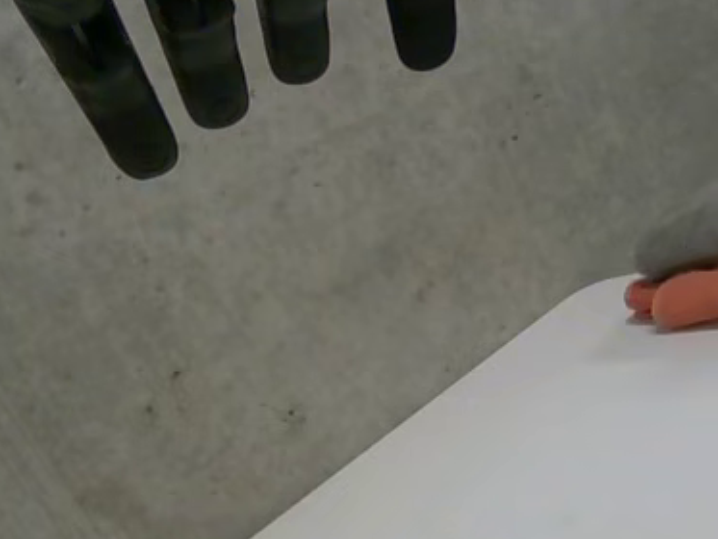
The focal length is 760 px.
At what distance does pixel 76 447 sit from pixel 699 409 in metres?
0.498

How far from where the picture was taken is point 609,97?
105.2 centimetres

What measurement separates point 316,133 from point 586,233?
398 millimetres

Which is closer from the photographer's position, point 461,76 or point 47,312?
point 47,312

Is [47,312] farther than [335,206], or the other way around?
[335,206]

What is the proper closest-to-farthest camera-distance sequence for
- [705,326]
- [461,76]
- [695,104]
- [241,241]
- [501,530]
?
[501,530]
[705,326]
[241,241]
[461,76]
[695,104]

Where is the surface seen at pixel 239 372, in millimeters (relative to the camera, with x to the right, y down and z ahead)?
(-112, 99, 727)

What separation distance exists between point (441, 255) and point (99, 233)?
0.365 metres

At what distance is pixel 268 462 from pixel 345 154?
330 mm

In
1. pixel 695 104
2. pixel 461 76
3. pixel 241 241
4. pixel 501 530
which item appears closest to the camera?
pixel 501 530

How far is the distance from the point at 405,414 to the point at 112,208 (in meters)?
0.355

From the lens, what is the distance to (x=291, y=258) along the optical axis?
774 mm

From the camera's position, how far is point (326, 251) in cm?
79.3

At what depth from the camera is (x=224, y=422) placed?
71.2 centimetres

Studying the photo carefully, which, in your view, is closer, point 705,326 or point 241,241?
point 705,326

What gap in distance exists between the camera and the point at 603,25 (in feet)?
3.493

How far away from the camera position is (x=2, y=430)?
0.624 m

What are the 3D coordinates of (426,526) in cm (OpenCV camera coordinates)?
(4.8, 18.6, 53.1)

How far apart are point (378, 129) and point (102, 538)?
493 millimetres

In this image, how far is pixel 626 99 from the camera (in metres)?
1.068

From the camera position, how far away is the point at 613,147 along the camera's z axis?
1.040 m

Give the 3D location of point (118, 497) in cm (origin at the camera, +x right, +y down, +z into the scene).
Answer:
(-20.6, 19.7, 65.6)

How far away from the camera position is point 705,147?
3.771ft
